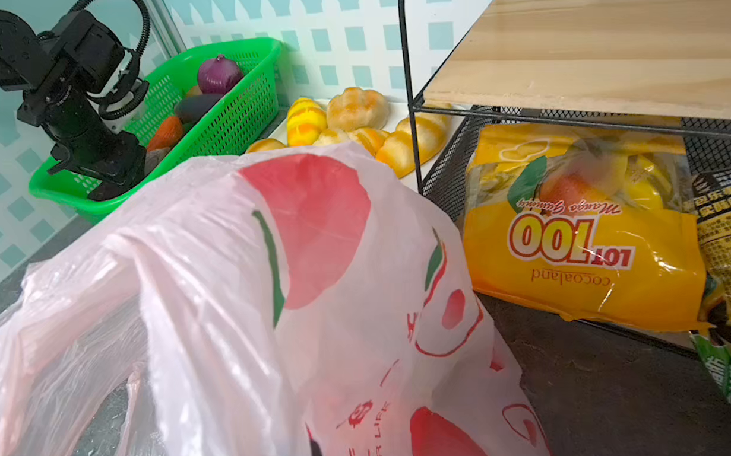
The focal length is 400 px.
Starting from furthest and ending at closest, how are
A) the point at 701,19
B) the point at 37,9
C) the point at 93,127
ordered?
1. the point at 37,9
2. the point at 93,127
3. the point at 701,19

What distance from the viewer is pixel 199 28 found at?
2.281 feet

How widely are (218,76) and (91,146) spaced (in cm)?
22.7

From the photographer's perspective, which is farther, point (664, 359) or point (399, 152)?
point (399, 152)

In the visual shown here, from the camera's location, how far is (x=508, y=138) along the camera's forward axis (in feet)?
1.153

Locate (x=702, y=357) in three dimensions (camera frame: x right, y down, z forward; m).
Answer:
(0.190, 0.071, 0.266)

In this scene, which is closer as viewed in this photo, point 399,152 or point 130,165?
point 399,152

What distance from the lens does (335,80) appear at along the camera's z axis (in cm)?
62.0

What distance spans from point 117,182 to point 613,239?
1.769 feet

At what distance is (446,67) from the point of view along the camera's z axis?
280mm

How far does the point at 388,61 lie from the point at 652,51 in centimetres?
36.0

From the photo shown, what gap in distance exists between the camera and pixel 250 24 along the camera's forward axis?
0.631 metres

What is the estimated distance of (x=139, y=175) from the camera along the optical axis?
0.527 m

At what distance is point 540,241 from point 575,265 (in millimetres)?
24

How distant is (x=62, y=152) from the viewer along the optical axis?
45.9 cm

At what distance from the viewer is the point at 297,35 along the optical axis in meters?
0.600

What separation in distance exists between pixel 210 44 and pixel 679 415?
719mm

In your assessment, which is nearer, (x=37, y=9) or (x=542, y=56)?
(x=542, y=56)

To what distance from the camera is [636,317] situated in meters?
0.261

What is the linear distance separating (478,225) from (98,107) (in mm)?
488

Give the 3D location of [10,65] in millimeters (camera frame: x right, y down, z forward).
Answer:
(-354, -153, 349)

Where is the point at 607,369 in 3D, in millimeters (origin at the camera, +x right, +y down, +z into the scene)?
(158, 90, 298)

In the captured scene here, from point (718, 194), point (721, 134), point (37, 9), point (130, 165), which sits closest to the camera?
point (721, 134)
